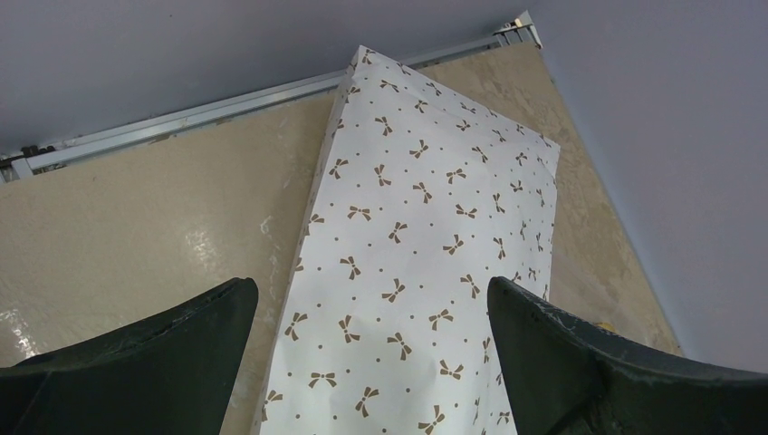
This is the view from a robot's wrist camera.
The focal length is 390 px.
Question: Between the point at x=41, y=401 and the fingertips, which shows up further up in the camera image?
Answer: The fingertips are further up in the camera image.

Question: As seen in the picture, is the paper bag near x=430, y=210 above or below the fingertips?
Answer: In the picture, the paper bag near x=430, y=210 is above the fingertips.

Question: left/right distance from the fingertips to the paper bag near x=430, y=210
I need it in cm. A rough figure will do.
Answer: Approximately 4 centimeters to the right.

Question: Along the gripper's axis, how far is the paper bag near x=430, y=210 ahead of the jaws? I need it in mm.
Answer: Approximately 123 millimeters.

